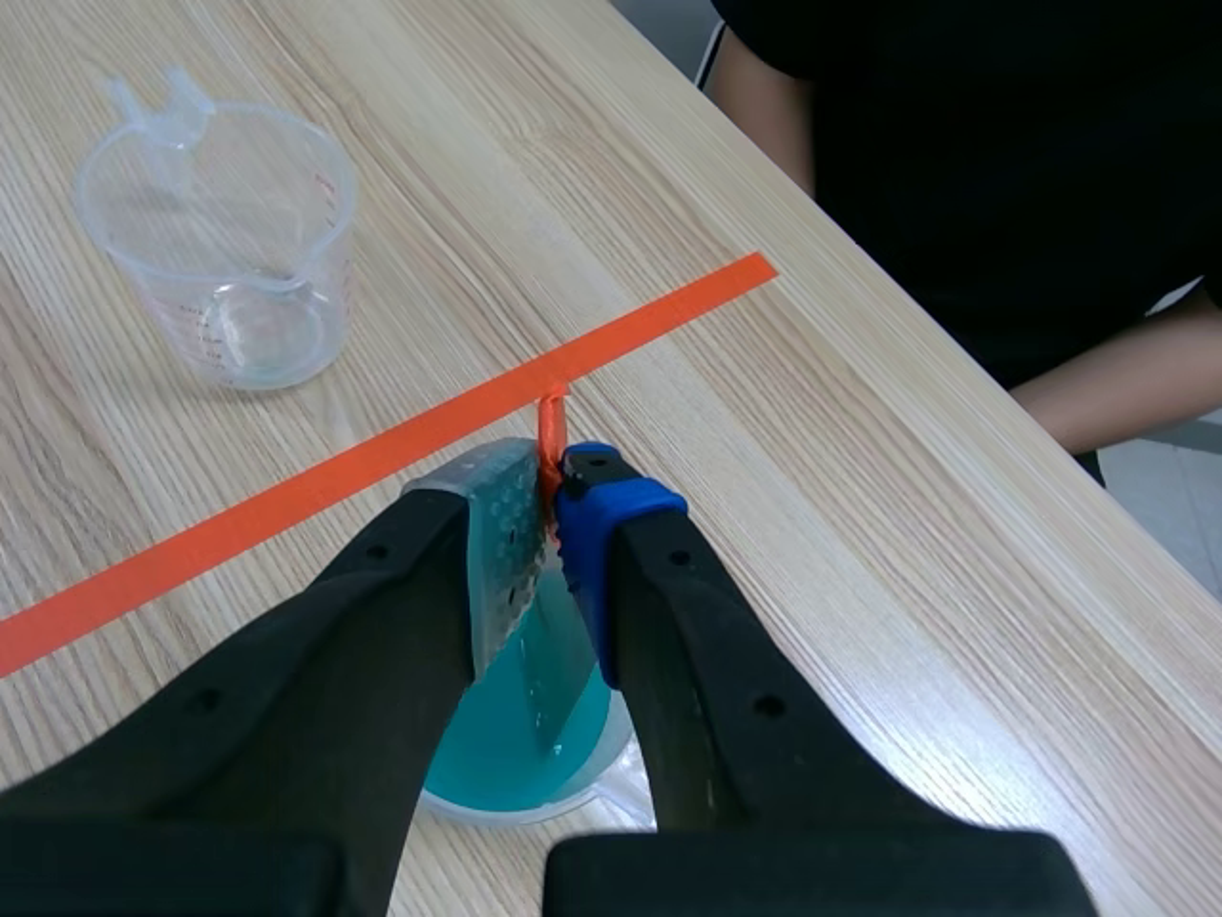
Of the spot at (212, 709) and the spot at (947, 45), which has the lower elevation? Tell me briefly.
The spot at (947, 45) is lower.
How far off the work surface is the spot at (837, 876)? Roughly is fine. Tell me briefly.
Its height is 26 cm.
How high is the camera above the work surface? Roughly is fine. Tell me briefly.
The camera is at 30 cm.
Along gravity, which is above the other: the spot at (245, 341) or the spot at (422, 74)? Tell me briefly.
It's the spot at (245, 341).
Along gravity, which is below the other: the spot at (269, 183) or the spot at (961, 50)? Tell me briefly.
It's the spot at (269, 183).
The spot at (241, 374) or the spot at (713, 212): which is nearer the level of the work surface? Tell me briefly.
It's the spot at (713, 212).
